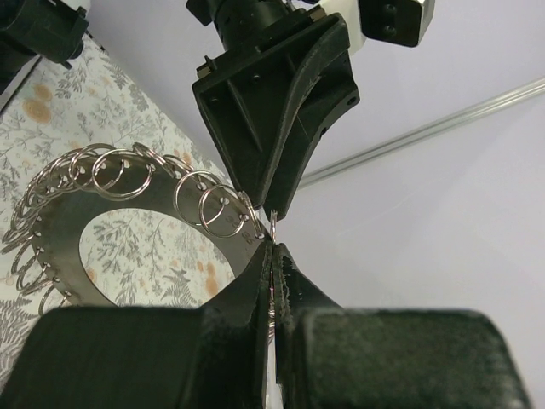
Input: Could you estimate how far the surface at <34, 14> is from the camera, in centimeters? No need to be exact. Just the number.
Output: 37
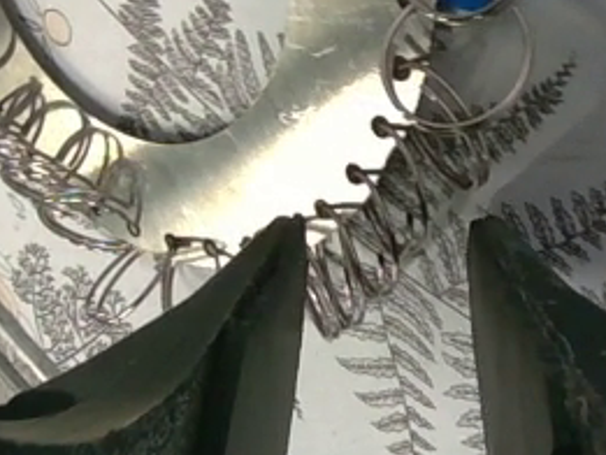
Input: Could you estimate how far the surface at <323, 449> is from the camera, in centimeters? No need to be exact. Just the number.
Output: 20
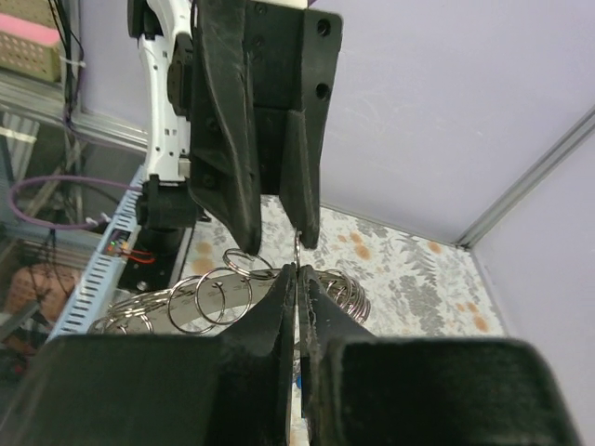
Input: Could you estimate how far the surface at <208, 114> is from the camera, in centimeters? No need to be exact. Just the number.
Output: 18
